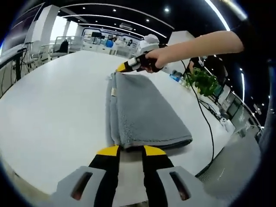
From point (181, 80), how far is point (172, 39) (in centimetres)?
362.5

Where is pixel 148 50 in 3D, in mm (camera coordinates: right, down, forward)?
(48, -187, 273)

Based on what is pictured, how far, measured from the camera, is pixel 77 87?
0.741ft

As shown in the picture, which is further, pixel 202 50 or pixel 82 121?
pixel 202 50

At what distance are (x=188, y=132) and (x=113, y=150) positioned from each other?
161 mm

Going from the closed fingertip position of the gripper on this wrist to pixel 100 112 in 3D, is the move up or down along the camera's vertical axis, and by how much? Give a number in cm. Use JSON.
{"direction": "up", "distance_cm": 3.5}

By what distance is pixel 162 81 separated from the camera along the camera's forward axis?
629 millimetres

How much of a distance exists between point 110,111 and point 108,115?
0.011 metres

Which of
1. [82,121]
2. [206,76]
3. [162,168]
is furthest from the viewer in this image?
[206,76]

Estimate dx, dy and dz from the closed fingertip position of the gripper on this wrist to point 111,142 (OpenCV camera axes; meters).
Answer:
(-0.035, 0.011, 0.014)

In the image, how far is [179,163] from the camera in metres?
0.139

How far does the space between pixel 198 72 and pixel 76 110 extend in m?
0.996

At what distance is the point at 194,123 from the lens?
29.4cm

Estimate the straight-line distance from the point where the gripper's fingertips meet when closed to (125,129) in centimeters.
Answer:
2.1

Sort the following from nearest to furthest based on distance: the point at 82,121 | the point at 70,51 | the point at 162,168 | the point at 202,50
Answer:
the point at 162,168, the point at 82,121, the point at 202,50, the point at 70,51

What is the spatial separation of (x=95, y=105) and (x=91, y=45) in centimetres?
281.1

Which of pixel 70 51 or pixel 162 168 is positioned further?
pixel 70 51

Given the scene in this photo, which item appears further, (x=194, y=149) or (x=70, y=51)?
(x=70, y=51)

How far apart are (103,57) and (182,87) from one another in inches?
30.15

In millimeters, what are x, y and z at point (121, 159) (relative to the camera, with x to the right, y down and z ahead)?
(-20, 82, 120)

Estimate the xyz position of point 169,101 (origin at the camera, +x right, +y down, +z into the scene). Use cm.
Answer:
(14.7, -1.3, 36.7)

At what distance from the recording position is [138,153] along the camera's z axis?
0.138m

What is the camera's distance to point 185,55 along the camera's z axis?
0.203m

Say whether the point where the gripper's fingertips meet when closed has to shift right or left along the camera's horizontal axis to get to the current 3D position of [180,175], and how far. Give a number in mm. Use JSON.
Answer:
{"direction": "right", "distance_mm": 37}

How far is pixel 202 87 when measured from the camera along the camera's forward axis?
661 millimetres

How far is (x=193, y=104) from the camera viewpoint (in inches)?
19.70

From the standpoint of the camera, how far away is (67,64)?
1.115 ft
